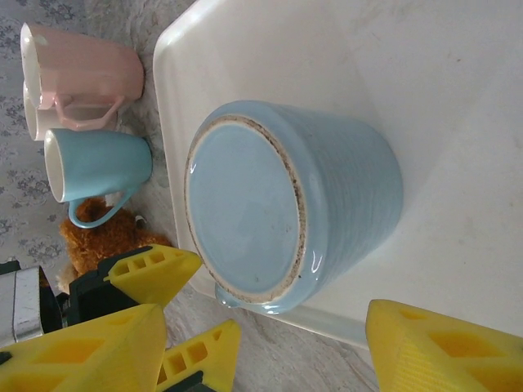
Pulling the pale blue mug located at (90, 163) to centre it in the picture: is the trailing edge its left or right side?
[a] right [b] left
b
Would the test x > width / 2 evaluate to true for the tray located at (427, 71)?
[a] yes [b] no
a
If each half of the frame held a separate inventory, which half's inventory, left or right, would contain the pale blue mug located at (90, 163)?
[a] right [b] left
b
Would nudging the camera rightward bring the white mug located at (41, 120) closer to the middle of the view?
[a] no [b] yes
a
